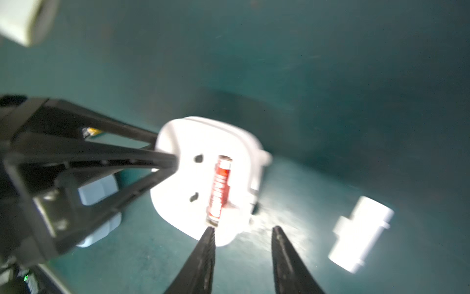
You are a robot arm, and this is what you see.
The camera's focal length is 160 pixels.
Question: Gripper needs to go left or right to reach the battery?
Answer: left

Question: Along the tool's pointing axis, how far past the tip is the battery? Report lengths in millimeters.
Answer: 33

